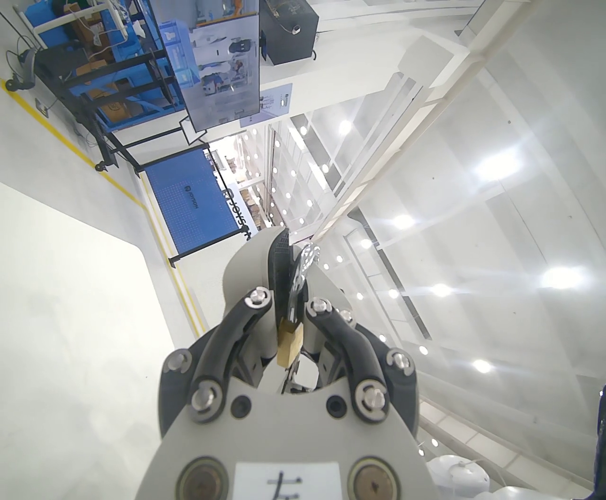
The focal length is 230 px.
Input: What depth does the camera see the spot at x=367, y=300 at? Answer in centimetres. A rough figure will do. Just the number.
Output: 912
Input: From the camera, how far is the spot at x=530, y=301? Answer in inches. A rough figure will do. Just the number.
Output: 207
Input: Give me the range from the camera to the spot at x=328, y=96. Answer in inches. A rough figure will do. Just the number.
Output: 147
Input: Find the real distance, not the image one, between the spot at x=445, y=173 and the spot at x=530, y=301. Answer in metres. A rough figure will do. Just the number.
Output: 3.95
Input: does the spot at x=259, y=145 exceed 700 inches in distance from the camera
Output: no
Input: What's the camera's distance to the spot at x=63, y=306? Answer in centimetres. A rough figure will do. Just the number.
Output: 32
